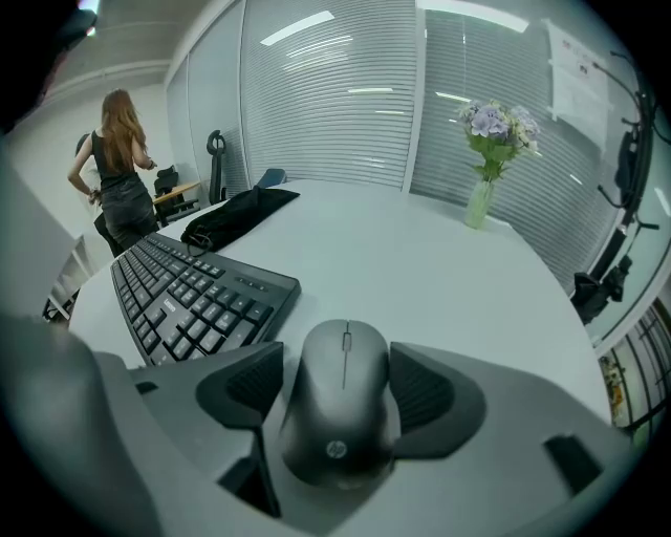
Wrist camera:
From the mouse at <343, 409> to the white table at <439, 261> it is 22.6 centimeters.
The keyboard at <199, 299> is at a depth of 11.9 centimeters.
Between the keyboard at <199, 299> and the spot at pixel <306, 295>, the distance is 10.5 centimeters.
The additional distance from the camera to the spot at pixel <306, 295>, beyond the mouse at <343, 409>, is 9.8 centimeters.
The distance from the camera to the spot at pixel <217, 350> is 8.9 centimeters.
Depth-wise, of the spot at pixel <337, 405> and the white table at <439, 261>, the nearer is the spot at pixel <337, 405>.
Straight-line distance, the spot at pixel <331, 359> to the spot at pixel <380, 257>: 16.2 centimeters.
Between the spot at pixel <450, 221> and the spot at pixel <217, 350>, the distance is 50.2 centimeters.
